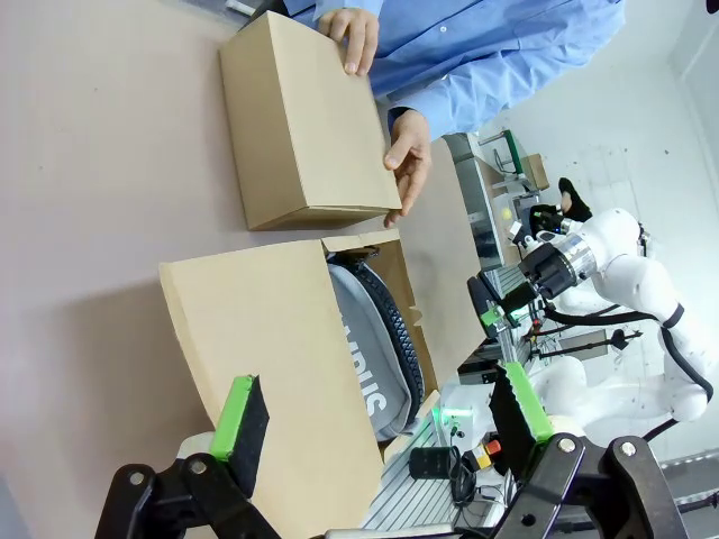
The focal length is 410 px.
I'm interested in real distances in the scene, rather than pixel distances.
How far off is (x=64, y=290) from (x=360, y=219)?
0.376 meters

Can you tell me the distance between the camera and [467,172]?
232.8 centimetres

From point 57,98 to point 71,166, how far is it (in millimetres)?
67

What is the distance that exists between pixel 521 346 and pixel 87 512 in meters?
2.305

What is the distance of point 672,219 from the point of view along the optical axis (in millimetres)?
2431

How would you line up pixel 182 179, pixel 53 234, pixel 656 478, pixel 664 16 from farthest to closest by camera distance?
pixel 664 16
pixel 182 179
pixel 53 234
pixel 656 478

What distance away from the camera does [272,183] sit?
39.8cm

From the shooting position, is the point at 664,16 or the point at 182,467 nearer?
the point at 182,467

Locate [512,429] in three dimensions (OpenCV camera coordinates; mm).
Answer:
(47, 48, 114)

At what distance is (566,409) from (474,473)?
410 millimetres

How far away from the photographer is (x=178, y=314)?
22.0 cm

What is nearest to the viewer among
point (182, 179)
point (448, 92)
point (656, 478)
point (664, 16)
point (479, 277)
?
point (656, 478)

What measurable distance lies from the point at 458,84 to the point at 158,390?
1.999 feet

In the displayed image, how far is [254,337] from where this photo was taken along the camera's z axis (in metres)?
0.267

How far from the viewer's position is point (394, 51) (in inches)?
26.38

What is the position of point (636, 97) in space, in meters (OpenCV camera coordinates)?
(2.149, -1.384, 2.428)

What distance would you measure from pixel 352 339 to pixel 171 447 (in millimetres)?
205

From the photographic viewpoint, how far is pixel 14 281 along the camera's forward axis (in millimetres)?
216

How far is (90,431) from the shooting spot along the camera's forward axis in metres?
0.243

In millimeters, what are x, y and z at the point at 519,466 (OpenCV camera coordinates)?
(47, 56, 104)

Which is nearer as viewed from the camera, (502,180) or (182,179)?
(182,179)

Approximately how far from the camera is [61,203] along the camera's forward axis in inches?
10.07

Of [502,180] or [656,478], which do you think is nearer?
[656,478]
